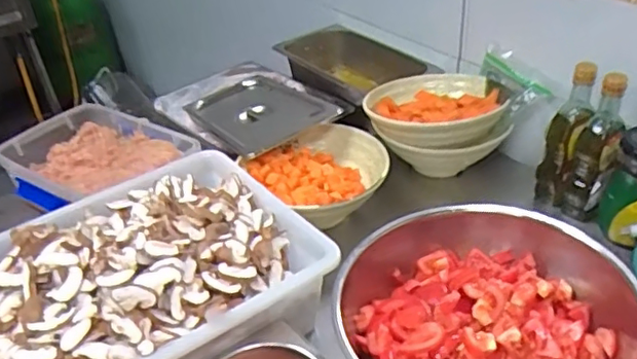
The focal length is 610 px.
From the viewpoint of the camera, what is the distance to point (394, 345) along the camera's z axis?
623 mm

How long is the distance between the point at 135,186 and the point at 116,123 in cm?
32.5

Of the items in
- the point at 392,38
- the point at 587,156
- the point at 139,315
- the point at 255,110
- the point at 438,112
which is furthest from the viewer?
the point at 392,38

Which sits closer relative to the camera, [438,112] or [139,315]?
[139,315]

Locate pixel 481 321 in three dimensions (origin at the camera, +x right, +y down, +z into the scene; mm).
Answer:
(170, 148, 626)

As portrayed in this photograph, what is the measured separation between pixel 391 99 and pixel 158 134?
1.349ft

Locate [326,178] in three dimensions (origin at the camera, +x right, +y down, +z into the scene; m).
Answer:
(0.012, -0.001, 0.924)

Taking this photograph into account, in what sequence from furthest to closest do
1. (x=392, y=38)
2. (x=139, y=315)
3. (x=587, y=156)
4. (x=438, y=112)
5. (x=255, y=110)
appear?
1. (x=392, y=38)
2. (x=255, y=110)
3. (x=438, y=112)
4. (x=587, y=156)
5. (x=139, y=315)

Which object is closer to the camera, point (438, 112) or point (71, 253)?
point (71, 253)

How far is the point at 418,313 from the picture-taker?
63.9 centimetres

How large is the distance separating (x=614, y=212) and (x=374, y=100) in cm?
40.9

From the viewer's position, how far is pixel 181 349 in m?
0.603

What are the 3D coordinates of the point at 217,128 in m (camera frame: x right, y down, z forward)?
(-0.184, -0.092, 1.116)

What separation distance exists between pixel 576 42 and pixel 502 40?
149 mm

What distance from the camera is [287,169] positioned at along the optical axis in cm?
95.3

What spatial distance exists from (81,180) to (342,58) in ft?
1.913

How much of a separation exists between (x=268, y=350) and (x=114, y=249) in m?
0.208

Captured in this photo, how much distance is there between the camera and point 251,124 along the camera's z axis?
3.600 ft

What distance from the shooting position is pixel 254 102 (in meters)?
1.164

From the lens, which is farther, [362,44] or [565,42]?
[362,44]

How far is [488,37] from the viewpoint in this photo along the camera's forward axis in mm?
1042

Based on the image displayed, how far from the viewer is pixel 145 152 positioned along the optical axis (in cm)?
105.1

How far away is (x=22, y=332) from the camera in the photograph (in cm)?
63.6
